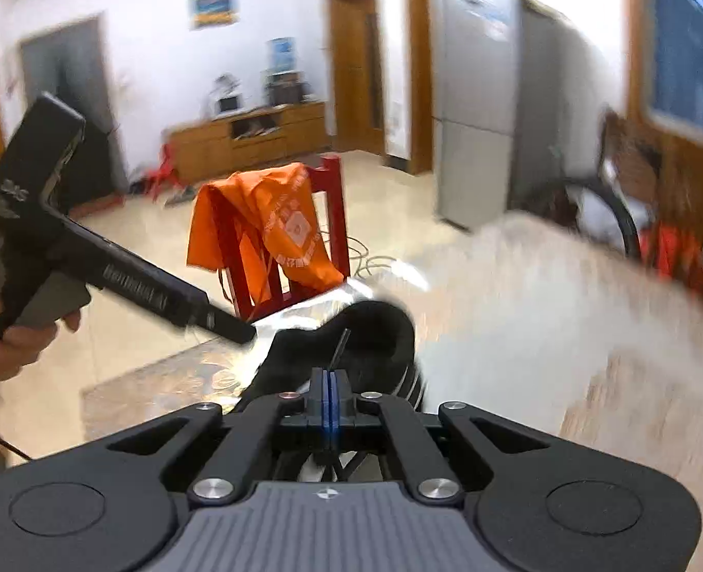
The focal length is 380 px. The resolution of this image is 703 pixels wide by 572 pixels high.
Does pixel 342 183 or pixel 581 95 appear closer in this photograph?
pixel 342 183

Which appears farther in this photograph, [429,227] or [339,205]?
[429,227]

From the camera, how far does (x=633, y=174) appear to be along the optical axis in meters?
1.676

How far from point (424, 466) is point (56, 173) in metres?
0.195

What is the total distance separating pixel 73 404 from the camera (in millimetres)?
1175

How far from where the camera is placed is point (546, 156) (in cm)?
206.6

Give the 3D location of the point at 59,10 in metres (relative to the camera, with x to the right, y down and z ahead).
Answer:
(-2.763, -2.675, 2.112)

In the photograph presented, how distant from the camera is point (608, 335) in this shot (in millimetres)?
423

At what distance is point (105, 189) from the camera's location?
10.558 ft

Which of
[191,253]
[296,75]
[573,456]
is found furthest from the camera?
[296,75]

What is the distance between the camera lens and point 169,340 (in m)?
1.541

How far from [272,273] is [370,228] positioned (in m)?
1.524

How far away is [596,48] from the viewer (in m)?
1.616

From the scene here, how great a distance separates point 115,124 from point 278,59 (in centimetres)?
184.6

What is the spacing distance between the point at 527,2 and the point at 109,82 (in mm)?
3588

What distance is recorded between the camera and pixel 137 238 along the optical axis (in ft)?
8.090

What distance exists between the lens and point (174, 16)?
2.826 metres

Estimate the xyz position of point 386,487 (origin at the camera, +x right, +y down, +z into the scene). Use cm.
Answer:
(0.6, 3.3, 5.7)

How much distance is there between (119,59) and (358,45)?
2.423m

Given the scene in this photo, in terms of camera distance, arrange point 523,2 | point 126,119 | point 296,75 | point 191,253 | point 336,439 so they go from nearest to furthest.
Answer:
1. point 336,439
2. point 191,253
3. point 523,2
4. point 126,119
5. point 296,75

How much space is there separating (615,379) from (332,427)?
1.370 feet

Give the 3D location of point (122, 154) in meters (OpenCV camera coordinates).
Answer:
(-2.286, -1.329, 3.181)

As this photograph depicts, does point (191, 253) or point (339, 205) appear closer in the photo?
point (191, 253)
